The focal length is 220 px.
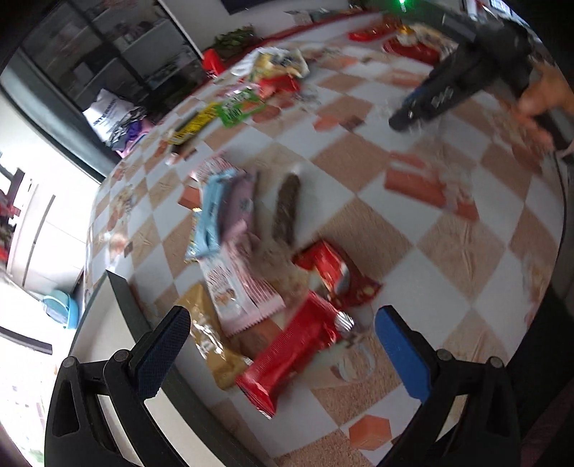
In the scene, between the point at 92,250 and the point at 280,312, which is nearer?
the point at 280,312

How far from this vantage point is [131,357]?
2.40 inches

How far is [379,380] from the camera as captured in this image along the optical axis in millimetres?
117

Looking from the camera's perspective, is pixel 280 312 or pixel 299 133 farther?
pixel 299 133

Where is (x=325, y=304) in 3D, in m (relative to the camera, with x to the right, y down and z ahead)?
(0.029, 0.039, 0.140)

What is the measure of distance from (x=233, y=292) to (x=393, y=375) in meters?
0.133

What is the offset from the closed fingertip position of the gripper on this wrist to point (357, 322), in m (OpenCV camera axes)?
(0.052, 0.019, 0.010)

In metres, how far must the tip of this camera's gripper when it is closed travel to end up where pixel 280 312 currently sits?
0.037

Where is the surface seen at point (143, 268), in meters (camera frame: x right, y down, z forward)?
(-0.179, 0.031, 0.243)

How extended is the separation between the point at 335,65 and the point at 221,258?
387 mm

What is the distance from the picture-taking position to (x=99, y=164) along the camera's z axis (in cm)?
95.2

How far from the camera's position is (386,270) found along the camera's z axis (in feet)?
0.482

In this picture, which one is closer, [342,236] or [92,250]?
[342,236]

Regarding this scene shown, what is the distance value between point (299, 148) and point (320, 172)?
4.7 centimetres

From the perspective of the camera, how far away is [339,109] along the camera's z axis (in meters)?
0.234

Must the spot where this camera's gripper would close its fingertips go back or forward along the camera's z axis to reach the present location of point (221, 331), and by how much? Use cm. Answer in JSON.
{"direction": "forward", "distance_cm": 3.8}

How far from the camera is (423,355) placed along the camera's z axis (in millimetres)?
62

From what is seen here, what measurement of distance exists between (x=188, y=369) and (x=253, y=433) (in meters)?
0.084

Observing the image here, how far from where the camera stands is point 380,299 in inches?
5.54

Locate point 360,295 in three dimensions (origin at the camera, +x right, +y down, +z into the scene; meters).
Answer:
(0.056, 0.036, 0.147)

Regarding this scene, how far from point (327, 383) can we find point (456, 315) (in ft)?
0.341

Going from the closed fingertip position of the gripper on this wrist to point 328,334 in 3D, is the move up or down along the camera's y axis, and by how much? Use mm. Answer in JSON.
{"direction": "down", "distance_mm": 24}

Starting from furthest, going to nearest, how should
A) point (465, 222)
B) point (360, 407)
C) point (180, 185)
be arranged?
point (180, 185)
point (465, 222)
point (360, 407)

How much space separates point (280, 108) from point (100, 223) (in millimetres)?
431

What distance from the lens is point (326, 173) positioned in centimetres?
20.0

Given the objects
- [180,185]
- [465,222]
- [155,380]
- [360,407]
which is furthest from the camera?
[180,185]

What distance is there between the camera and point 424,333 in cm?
11.9
